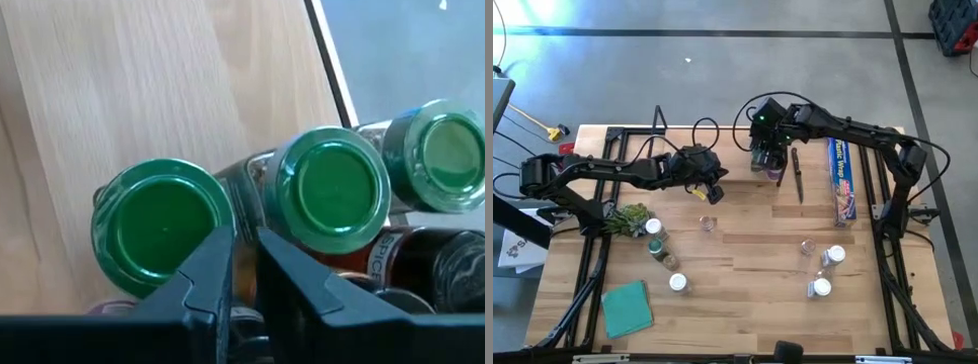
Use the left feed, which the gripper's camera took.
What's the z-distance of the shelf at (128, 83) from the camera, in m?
0.209 m
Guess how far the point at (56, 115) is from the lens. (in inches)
7.7 in
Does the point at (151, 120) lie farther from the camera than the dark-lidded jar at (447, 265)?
Yes
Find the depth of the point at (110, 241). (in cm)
9.9 cm
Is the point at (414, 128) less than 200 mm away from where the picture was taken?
Yes
